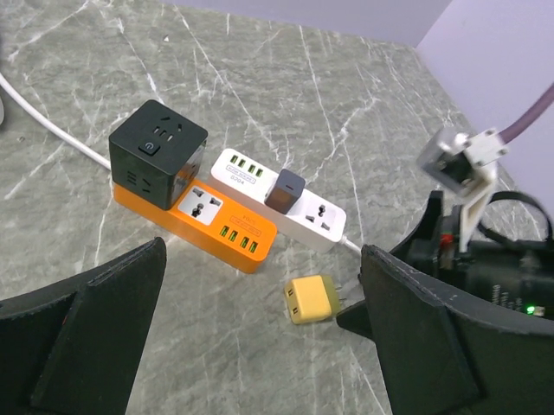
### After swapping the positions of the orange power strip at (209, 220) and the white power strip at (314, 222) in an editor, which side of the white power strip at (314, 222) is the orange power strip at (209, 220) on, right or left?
right

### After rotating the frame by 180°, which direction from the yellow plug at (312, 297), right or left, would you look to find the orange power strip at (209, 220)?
right

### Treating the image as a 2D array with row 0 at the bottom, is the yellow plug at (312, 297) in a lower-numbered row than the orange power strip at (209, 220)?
yes

